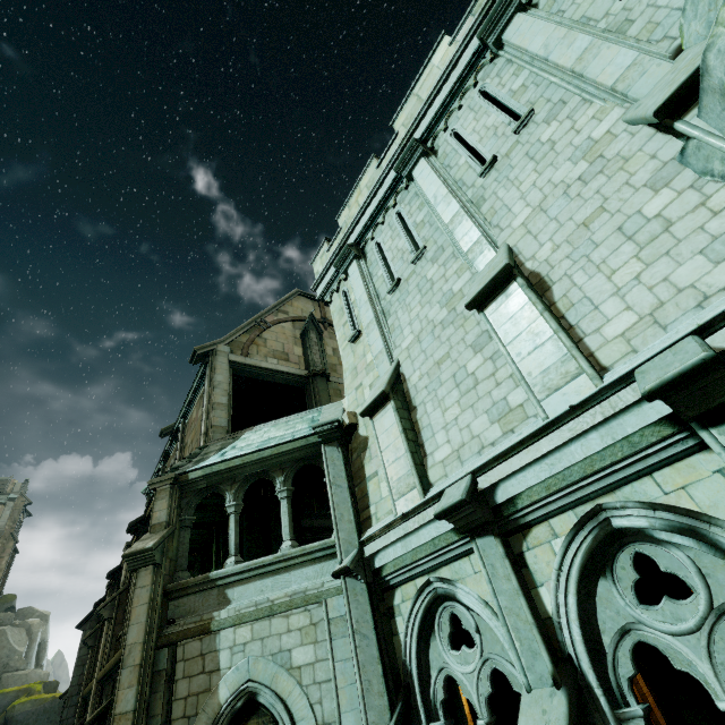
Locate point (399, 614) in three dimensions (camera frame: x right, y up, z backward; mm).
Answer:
(678, -4639, -6672)

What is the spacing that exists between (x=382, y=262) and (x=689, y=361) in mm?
8144

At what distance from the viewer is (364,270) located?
11.0 meters

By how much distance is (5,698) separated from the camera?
105 ft

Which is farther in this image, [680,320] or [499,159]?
[499,159]

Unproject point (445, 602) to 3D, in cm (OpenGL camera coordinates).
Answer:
(142, -408, -618)

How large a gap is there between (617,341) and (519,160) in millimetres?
4393

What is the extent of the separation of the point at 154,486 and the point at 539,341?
9730 millimetres

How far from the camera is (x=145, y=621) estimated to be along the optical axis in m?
7.49

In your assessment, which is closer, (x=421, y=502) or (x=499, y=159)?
(x=421, y=502)

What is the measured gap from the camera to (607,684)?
4.16 m

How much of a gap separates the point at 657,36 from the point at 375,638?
1051 cm

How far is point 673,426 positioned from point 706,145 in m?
3.21

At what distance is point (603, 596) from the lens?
4.41 m

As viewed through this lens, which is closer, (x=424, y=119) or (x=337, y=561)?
(x=337, y=561)

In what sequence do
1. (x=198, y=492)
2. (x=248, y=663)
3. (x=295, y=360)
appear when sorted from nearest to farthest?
(x=248, y=663) < (x=198, y=492) < (x=295, y=360)

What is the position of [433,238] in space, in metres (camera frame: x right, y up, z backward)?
(1.71, 3.00, -8.76)

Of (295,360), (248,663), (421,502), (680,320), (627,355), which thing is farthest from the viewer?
(295,360)

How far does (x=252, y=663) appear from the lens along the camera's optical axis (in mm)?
6957

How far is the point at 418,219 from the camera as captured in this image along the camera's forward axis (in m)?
9.45

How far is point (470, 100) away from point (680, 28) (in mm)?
4543

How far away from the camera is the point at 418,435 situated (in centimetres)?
727

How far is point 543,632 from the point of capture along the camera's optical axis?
14.9ft
